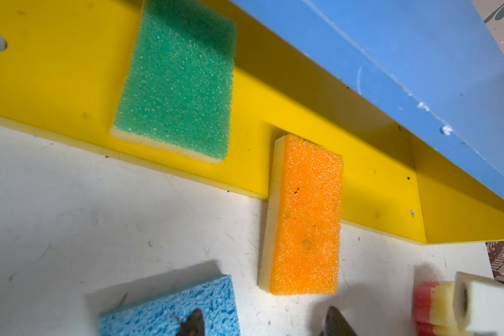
Q: Suppose I rotate this shot 90° clockwise to make it portrait. Will the orange sponge seen at (305, 215) sit higher or lower in the frame than the green sponge seen at (176, 72)? Format: JSON
A: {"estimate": "lower"}
Q: Would a gripper moving from the green sponge seen at (176, 72) to the orange sponge seen at (305, 215) need to go leftward in the frame? Format: JSON
A: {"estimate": "no"}
